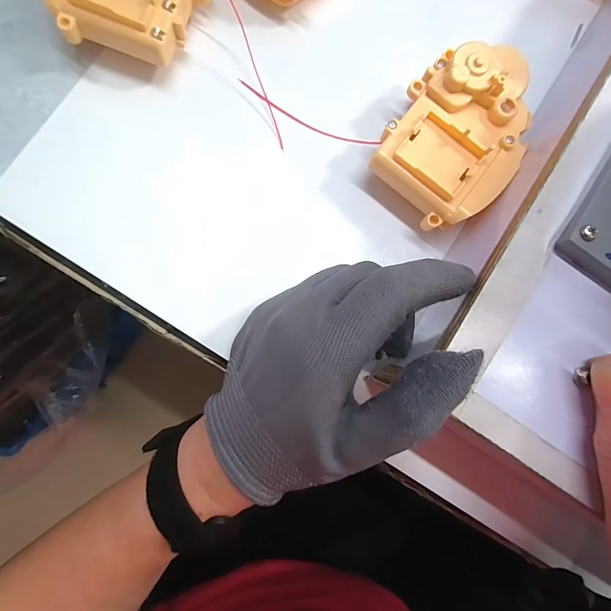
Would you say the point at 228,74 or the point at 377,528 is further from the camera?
the point at 377,528

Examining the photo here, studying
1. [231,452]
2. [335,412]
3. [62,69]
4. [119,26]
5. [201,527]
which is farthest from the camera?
[201,527]

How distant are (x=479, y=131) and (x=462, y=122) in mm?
10

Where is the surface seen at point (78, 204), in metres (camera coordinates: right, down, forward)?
(-0.130, -0.058, 0.205)

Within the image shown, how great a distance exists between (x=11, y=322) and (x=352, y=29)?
1.247 ft

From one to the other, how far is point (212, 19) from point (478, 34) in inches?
6.99

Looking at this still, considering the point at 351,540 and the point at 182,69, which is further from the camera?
the point at 351,540

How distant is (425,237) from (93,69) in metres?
0.223

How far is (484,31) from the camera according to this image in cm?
24.5

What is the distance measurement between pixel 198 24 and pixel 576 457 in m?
0.304

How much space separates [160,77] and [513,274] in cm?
22.3

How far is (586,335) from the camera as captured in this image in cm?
15.3

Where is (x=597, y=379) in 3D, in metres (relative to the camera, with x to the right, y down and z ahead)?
(0.112, 0.029, 0.138)

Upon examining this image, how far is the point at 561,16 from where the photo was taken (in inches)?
9.73

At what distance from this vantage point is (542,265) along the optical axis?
0.500ft

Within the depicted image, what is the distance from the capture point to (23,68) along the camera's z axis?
0.207 meters

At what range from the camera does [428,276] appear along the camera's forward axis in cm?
14.1

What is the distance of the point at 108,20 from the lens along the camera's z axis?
0.185m

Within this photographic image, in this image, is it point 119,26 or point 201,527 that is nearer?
point 119,26

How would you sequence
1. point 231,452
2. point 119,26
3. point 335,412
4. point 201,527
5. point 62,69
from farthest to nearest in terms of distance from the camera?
point 201,527 > point 62,69 > point 119,26 > point 231,452 > point 335,412

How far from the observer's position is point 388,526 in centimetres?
35.6

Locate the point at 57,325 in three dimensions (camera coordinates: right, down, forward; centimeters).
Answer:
(-29.2, 2.4, 42.1)

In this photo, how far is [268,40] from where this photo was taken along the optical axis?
0.221 metres
